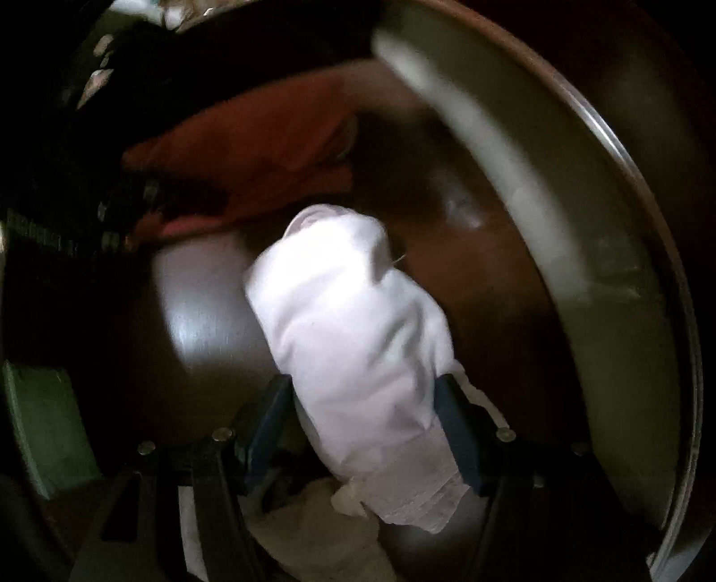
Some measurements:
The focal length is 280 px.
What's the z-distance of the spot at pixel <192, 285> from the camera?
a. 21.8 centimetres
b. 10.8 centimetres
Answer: b.
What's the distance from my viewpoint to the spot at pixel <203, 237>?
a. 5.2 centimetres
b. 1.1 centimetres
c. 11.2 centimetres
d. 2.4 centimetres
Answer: c.
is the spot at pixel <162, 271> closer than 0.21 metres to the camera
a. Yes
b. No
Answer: a.
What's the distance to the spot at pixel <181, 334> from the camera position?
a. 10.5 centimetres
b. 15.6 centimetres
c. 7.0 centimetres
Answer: a.
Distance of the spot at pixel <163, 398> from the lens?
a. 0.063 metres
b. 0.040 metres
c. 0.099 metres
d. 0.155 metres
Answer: c.
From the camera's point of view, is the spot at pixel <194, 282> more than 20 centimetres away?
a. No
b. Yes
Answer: a.
